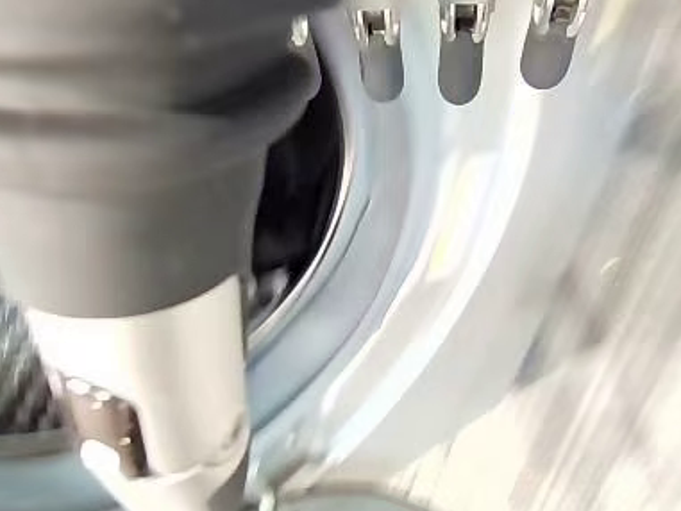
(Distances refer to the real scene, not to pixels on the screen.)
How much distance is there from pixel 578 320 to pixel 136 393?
1.579 ft

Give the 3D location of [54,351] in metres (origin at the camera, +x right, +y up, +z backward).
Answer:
(-0.038, -0.013, -0.081)

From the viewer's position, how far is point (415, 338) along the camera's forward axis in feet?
1.450

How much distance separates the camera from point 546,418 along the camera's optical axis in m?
0.542

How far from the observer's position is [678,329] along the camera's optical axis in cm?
44.4

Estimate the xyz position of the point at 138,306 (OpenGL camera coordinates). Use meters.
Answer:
(-0.026, -0.006, -0.076)

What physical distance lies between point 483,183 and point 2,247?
1.198 feet

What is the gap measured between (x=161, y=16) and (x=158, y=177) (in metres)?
0.019

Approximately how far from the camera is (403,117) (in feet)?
1.165

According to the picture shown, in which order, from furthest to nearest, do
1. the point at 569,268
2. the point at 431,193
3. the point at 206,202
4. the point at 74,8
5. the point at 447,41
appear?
1. the point at 569,268
2. the point at 431,193
3. the point at 447,41
4. the point at 206,202
5. the point at 74,8

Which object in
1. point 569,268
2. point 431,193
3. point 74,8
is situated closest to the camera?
point 74,8

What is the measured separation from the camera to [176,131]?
0.205 ft

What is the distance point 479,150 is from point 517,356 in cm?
24.5

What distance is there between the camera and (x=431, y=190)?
1.257 feet

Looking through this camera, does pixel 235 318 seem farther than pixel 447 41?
No

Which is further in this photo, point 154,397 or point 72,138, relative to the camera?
point 154,397

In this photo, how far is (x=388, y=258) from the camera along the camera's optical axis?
39.8cm

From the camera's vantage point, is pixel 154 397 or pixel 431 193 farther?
pixel 431 193

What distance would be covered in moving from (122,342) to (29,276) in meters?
0.015

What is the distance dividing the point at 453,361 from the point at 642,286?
0.175 meters

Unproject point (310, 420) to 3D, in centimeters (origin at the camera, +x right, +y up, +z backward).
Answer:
(-2.1, -12.1, -42.2)

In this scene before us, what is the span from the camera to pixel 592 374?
19.69 inches

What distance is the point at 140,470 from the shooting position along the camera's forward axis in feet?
0.368
